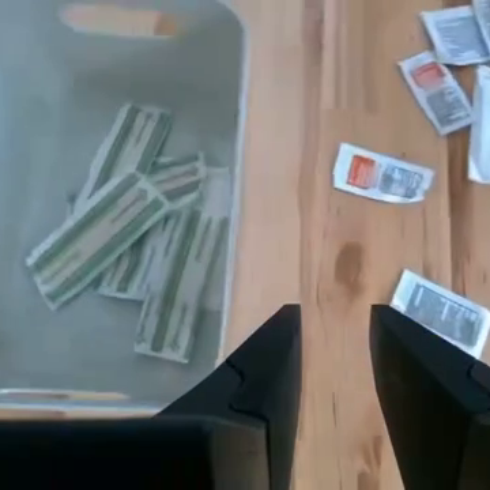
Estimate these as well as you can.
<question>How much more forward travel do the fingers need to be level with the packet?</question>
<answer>About 0.143 m.</answer>
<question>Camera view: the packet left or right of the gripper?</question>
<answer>Looks like right.</answer>
